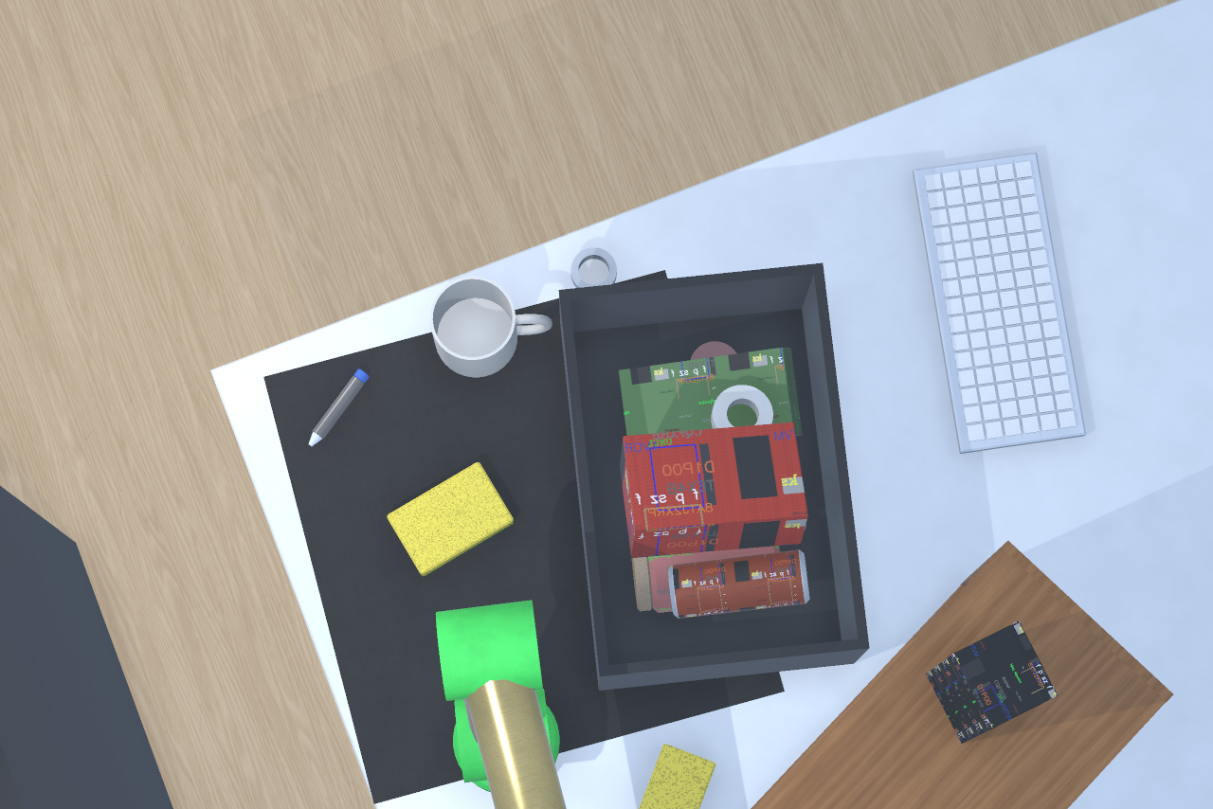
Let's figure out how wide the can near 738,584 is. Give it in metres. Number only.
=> 0.05
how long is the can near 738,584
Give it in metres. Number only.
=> 0.13
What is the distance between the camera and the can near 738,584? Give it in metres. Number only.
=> 2.91
